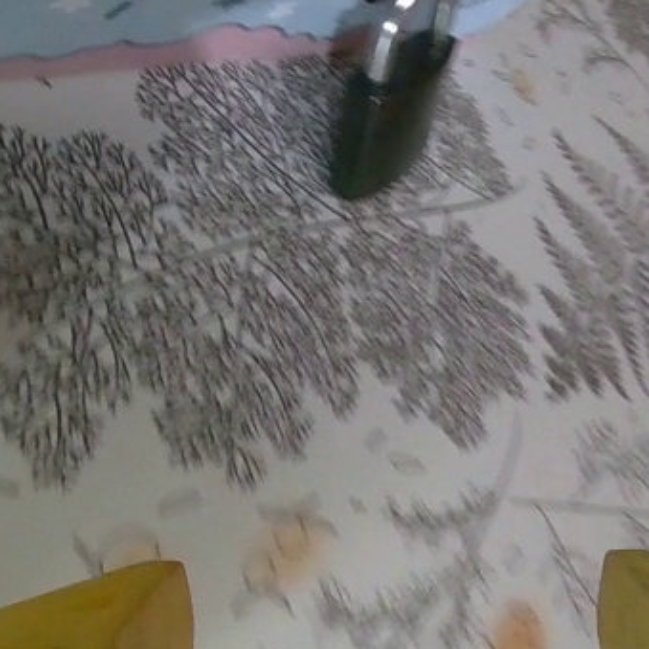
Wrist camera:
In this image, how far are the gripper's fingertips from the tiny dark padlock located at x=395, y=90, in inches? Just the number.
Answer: 3.9
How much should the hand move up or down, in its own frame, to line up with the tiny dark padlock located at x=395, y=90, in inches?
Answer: 1.9 up
